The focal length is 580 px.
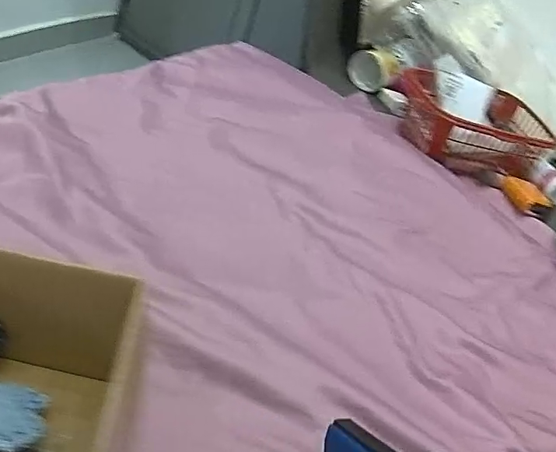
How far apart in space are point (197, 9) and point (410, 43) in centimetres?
82.6

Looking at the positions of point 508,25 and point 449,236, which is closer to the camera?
point 449,236

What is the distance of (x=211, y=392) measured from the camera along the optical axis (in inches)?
14.05

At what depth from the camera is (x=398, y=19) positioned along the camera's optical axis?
31.57 inches

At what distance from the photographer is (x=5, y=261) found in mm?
288

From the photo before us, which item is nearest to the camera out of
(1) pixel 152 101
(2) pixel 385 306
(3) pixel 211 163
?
(2) pixel 385 306

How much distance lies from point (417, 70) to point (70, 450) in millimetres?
629

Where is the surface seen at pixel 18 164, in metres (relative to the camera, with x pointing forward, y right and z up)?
(0.462, -0.221, 0.057)

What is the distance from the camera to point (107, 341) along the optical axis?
317 millimetres

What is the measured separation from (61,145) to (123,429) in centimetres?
30.2

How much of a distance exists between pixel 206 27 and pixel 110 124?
1041mm

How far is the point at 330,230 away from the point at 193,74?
0.876 feet

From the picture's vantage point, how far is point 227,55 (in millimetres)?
714

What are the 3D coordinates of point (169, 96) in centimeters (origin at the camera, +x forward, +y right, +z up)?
(60.0, -11.2, 14.0)

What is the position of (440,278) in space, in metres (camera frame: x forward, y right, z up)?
(0.511, 0.149, -0.044)

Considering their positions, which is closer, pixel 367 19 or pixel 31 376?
pixel 31 376

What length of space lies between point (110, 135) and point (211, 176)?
4.09 inches

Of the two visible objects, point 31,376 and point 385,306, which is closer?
point 31,376

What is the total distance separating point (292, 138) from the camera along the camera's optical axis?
23.57 inches

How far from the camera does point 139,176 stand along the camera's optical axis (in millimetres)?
496

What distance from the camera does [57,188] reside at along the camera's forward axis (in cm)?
44.9

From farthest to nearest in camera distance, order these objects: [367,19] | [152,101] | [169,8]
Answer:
[169,8], [367,19], [152,101]

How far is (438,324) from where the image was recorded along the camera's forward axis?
0.461 meters
